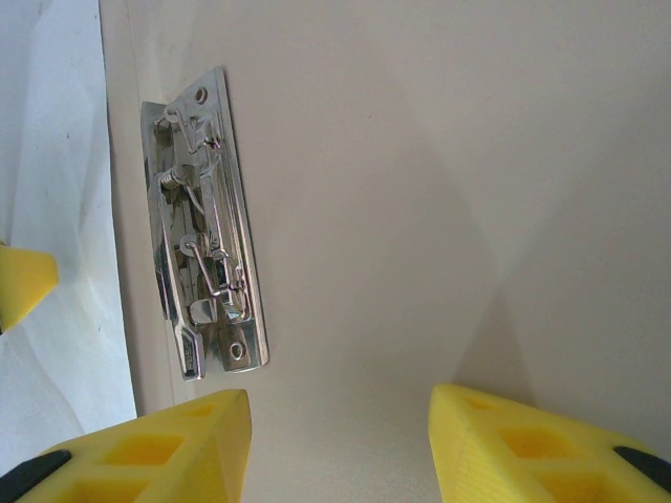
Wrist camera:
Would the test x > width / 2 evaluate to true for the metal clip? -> No
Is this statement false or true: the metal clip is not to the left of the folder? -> False
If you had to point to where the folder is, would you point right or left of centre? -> Right
